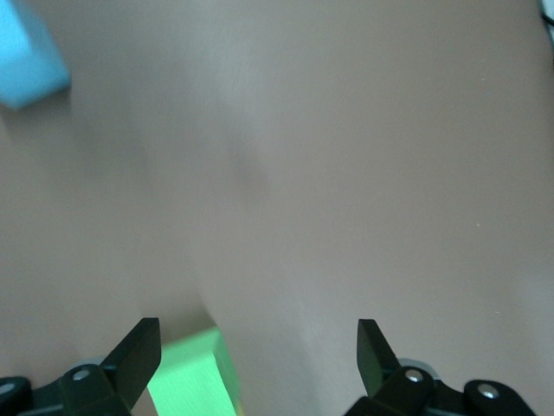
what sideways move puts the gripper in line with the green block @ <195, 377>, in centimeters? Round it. 6 cm to the left
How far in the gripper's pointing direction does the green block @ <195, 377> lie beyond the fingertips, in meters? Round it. 0.10 m
